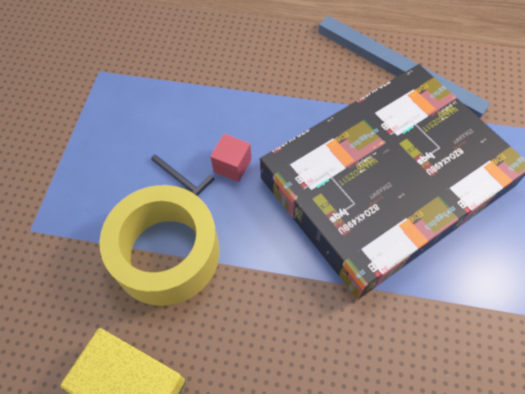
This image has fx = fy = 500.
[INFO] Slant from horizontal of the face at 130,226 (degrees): 90
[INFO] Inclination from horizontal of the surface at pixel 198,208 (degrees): 0
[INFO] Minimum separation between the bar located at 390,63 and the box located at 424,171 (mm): 6
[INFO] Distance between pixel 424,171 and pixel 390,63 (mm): 178
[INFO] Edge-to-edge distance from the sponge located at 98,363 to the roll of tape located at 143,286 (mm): 42
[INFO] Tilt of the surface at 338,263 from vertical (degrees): 0
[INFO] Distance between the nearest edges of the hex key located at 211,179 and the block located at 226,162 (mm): 7
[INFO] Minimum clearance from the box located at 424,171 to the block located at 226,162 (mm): 20
